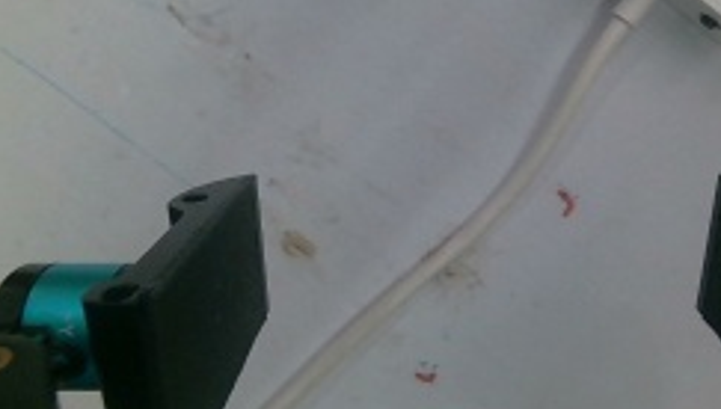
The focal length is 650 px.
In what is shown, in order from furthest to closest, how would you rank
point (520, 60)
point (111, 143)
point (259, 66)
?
point (111, 143), point (259, 66), point (520, 60)

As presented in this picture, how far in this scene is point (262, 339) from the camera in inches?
11.34

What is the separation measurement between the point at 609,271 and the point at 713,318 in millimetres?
141

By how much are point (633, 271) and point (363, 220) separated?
0.366 ft

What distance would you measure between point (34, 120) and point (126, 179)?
0.046 meters

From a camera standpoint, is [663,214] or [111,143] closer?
[663,214]

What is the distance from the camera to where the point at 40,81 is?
0.931 feet

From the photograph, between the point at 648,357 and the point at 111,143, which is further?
the point at 111,143

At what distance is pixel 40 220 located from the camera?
298mm

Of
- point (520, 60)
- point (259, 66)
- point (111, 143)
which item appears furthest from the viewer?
point (111, 143)

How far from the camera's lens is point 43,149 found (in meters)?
0.290

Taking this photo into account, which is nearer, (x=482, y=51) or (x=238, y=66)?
(x=482, y=51)

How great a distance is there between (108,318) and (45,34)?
24.1 cm

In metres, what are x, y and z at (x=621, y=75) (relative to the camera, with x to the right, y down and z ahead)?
(0.099, -0.049, 0.235)

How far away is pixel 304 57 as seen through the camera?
0.259 m

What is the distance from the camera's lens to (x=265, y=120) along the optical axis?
267 millimetres

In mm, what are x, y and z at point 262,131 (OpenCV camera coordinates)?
(-39, -30, 269)

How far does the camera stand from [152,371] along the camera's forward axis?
0.250 ft

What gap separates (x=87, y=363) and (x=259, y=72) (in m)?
0.196

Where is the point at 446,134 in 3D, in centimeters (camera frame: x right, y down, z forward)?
(3.4, -2.8, 25.3)

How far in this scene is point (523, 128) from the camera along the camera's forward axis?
0.247 metres

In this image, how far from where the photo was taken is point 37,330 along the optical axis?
0.275ft
